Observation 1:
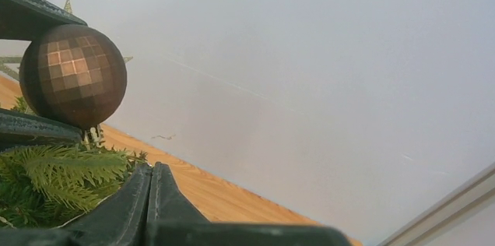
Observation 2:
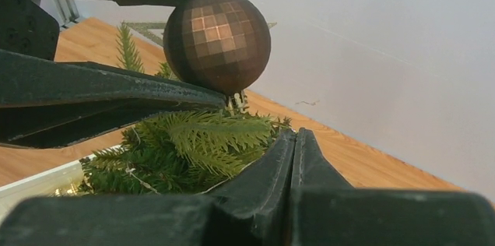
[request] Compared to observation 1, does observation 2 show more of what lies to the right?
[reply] no
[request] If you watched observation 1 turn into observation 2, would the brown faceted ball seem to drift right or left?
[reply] right
